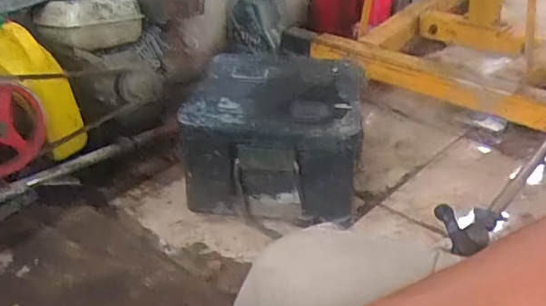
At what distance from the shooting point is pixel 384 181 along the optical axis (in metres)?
1.351

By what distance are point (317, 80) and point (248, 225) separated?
364mm

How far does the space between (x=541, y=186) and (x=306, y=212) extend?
0.551m

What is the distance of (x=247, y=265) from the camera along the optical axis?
3.546ft

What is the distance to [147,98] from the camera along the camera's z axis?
4.375 feet

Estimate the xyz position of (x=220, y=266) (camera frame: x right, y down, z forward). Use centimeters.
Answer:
(-10.2, 22.1, 107.1)

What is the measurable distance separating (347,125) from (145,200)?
48.8 cm

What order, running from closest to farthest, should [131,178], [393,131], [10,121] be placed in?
[10,121]
[131,178]
[393,131]

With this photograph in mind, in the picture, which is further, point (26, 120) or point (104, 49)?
point (104, 49)

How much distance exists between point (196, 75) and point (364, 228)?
0.634m

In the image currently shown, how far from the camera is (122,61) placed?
48.00 inches

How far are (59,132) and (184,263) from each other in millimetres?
381

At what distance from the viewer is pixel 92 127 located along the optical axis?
1217 millimetres

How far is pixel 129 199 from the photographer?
1.236m

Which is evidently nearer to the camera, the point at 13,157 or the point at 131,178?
the point at 13,157

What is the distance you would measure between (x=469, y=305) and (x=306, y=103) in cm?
90.8

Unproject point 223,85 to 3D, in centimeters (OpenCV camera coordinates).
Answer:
(-11.0, -15.2, 122.6)

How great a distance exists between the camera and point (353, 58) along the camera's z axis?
5.116 ft

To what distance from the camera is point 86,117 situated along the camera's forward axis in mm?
1198

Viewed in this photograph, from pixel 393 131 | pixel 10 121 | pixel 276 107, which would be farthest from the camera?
pixel 393 131

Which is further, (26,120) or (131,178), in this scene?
(131,178)

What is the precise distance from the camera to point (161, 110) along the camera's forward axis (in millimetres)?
1367

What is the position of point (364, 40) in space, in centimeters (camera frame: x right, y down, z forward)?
(27.4, -34.0, 166.5)
